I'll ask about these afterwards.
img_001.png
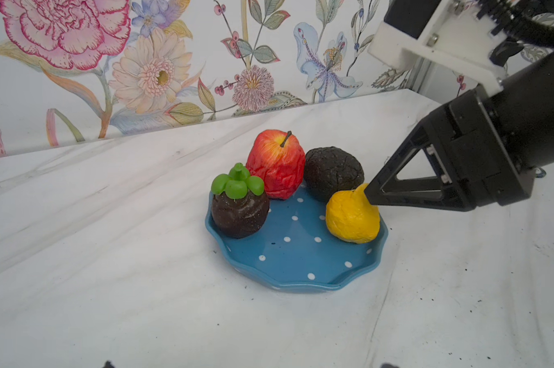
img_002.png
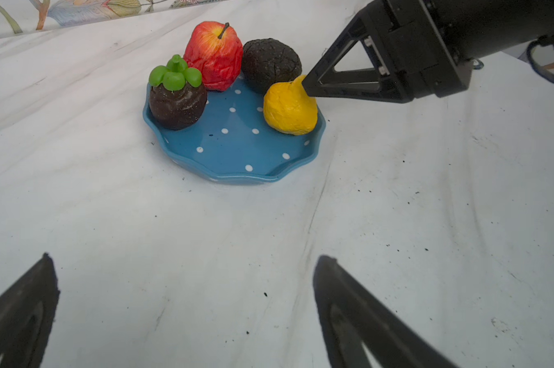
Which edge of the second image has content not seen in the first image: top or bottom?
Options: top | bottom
bottom
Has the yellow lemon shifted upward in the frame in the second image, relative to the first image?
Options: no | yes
yes
